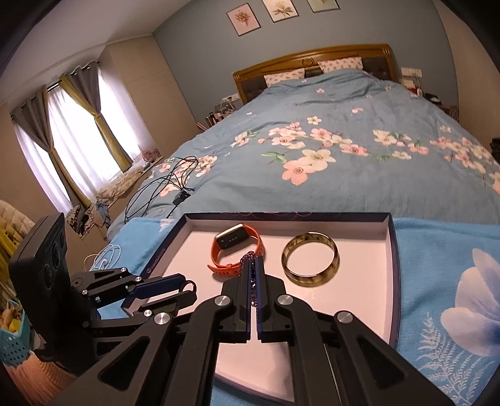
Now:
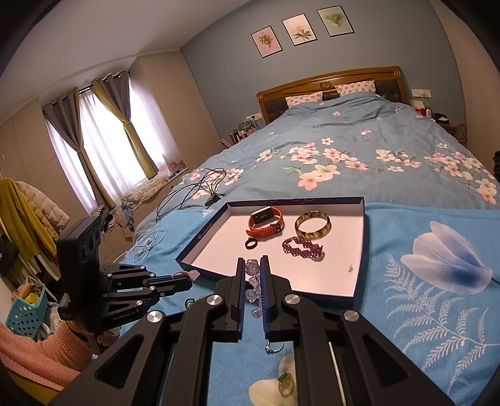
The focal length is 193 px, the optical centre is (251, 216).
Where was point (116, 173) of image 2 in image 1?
[89, 170]
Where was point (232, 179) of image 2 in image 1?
[204, 169]
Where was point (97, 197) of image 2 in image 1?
[71, 198]
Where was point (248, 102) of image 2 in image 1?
[226, 84]
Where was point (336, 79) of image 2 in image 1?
[319, 56]
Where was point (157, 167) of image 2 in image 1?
[131, 158]
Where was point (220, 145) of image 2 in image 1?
[196, 129]
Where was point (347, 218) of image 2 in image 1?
[363, 244]
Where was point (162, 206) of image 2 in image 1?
[130, 206]
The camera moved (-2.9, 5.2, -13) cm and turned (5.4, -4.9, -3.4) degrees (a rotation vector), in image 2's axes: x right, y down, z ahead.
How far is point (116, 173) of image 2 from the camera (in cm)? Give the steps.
In image 1: (89, 170)
Lens distortion: too large to triangulate
Depth by eye ≈ 202.6 cm
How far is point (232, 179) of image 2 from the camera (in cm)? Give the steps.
In image 1: (204, 169)
Lens distortion: small
Corrected for the turn = (204, 169) rotated by (-5.4, 4.9, 3.4) degrees = (224, 186)
Disparity in x = 224 - 232 = -8 px, too small to triangulate
Depth by eye ≈ 99.3 cm
